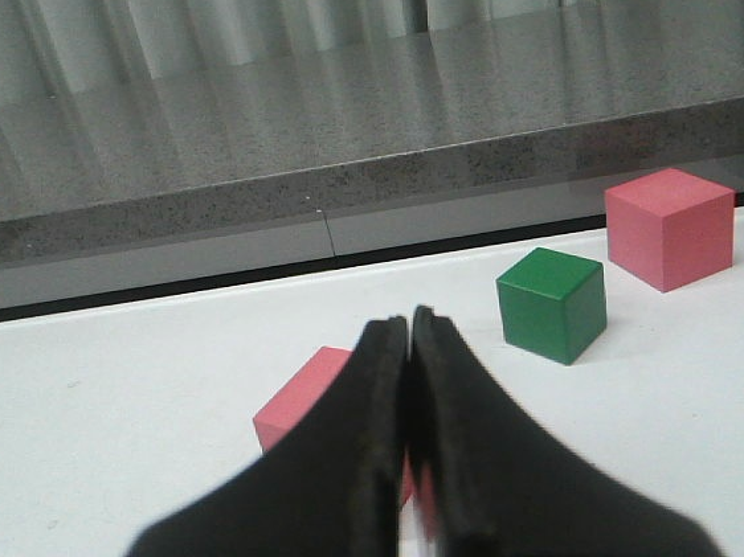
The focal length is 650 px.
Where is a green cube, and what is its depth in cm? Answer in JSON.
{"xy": [552, 298], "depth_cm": 38.6}
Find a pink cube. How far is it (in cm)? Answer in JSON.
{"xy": [669, 218], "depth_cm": 43.1}
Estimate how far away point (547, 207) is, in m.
0.552
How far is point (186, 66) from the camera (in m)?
1.178
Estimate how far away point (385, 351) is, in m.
0.105
